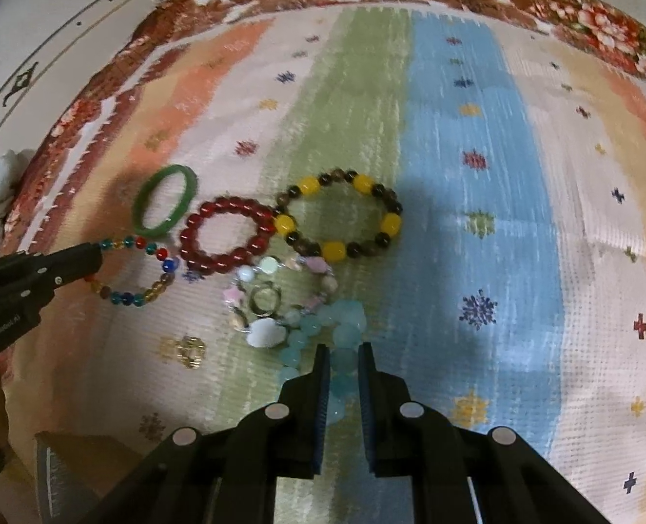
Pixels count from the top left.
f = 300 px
Say the depth of the spot at pixel [518, 344].
A: 7 cm B: 14 cm C: 26 cm
Answer: B
Distance of the spot at pixel [579, 280] from the lens?
A: 29 cm B: 20 cm C: 14 cm D: 41 cm
Answer: C
The spot at pixel [521, 71]: less than 50 cm from camera?
A: No B: Yes
Answer: B
Please report the distance between the lens and the spot at pixel [355, 28].
A: 130 cm B: 65 cm C: 32 cm D: 261 cm
Answer: C
Distance of the spot at pixel [553, 342] from the lens?
A: 40 cm B: 13 cm C: 23 cm
Answer: B
